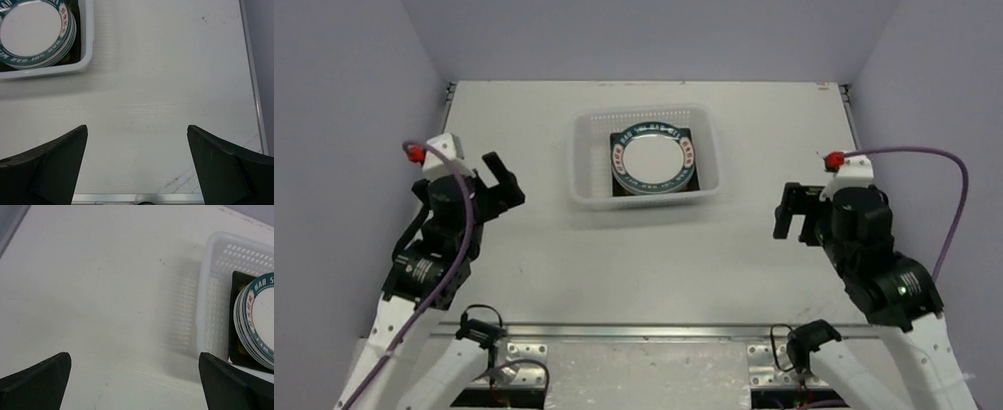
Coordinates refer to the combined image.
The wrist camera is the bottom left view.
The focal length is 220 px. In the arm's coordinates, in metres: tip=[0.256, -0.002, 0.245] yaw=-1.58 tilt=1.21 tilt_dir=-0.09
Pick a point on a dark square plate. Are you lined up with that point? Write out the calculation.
Dark square plate: pixel (238, 282)
Spot straight below the gripper: (108, 385)
Gap right in the image ~ 0.253 m
Gap up in the image ~ 0.208 m
Image right, in the arm's axes = (cos(yaw), sin(yaw)) = (cos(-1.58), sin(-1.58)) = (-0.009, -1.000)
Image up, in the arm's axes = (-sin(yaw), cos(yaw)) = (1.000, -0.009)
Move = gap right * image right + gap up * image up = 0.253 * (-0.009, -1.000) + 0.208 * (1.000, -0.009) = (0.206, -0.255) m
New position = tip + move = (0.256, -0.002) + (0.206, -0.255) = (0.462, -0.257) m
Distance to move = sqrt(0.206**2 + (-0.255)**2) = 0.328 m
Lined up (within 0.02 m)? 0.328 >= 0.02, so no
